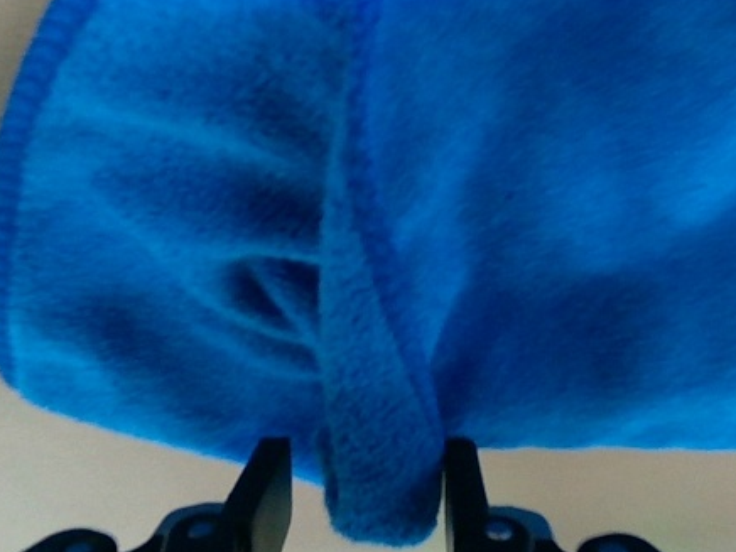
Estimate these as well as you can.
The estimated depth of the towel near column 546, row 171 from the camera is 4.2 in.
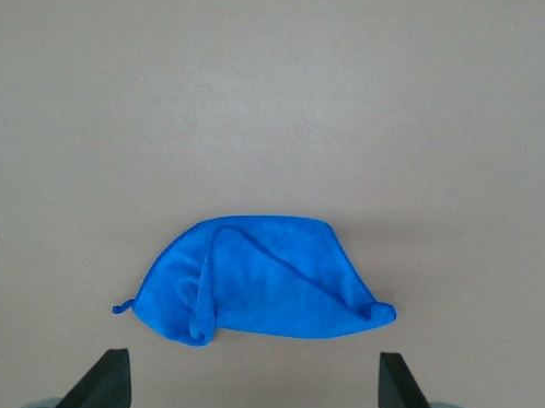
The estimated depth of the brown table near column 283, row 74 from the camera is 20.9 in.
